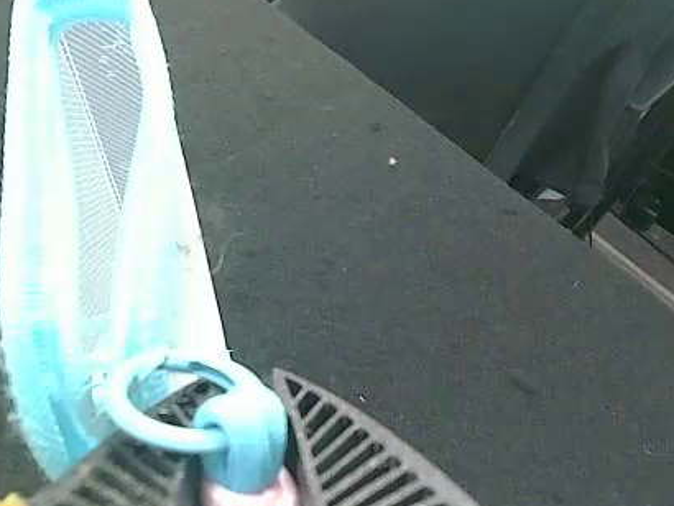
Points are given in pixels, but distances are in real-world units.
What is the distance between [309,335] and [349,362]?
0.024m

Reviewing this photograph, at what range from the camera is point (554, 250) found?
0.465m

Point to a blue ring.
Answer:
(165, 398)

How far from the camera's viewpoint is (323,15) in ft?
2.663

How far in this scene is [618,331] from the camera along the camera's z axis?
1.434ft

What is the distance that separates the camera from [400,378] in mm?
375

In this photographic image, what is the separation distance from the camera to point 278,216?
41.9 cm

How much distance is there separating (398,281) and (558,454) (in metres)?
0.119

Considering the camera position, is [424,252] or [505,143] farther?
[505,143]

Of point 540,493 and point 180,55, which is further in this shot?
point 180,55

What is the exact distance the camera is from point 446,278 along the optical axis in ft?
1.396

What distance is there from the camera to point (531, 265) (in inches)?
17.76

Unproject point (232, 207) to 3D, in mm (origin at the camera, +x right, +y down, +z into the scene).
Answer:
(-58, -25, 413)

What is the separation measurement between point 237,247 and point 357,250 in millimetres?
69

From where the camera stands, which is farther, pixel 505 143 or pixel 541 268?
pixel 505 143

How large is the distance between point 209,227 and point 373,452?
1.002 feet

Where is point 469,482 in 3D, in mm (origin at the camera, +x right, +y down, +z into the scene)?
(62, 107, 351)

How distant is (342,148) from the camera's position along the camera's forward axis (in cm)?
46.8
